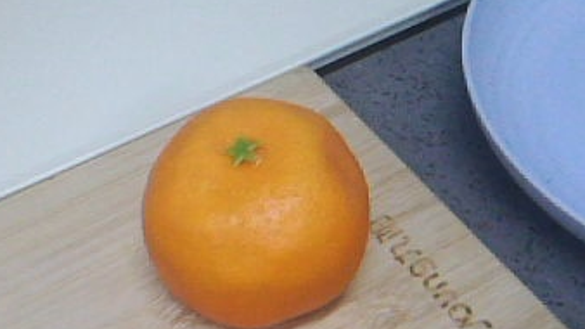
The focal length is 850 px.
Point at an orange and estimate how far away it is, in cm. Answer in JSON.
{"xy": [257, 196], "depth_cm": 25.6}
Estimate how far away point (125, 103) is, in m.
0.373
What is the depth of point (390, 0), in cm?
39.9
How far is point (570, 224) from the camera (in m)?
0.293
